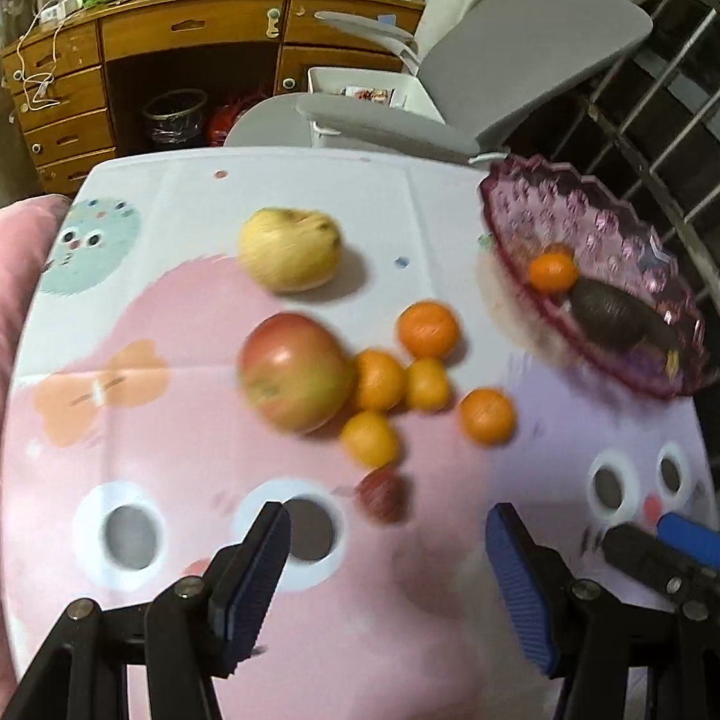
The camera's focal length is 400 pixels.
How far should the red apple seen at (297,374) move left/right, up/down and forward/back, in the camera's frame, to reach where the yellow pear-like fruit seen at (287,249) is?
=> Left by 0.017 m, up by 0.085 m, forward by 0.030 m.
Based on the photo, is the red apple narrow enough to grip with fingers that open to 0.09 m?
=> Yes.
